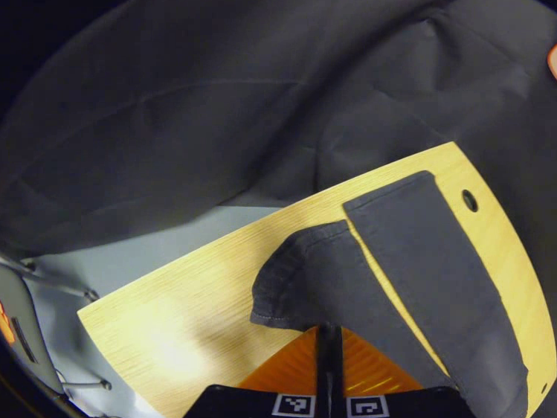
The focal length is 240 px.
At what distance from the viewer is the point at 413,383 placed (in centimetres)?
6.0

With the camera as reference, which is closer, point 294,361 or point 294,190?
point 294,361

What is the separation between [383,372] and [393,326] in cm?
21.7

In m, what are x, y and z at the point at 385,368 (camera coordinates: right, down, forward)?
(0.044, 0.081, 0.076)

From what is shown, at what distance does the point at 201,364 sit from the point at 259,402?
192mm

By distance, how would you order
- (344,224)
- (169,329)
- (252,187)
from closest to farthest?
(169,329), (344,224), (252,187)

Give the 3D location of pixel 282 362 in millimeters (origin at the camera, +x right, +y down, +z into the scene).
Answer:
(-2, 83, 93)

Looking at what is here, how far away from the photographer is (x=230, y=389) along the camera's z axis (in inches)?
2.57

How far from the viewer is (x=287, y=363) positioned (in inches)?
3.63

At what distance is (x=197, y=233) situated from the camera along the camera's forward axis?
1.158 meters

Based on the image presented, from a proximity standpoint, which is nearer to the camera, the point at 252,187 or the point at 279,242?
the point at 279,242

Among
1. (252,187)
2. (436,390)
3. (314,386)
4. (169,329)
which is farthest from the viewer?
(252,187)

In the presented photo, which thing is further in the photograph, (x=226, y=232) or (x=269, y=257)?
(x=226, y=232)

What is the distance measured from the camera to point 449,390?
4.4 centimetres

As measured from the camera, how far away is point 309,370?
0.276 ft

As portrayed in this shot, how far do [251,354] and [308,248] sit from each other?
15.4 centimetres

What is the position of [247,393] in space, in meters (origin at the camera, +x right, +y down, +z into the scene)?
(-0.017, 0.076, 0.063)

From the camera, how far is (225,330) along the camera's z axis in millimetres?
218

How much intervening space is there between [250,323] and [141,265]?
3.650 ft

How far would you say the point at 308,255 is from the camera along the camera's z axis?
27.1 centimetres

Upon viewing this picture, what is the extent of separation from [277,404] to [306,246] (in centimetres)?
22.4

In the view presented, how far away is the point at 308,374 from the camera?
80 millimetres

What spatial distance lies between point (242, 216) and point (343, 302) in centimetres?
97.9
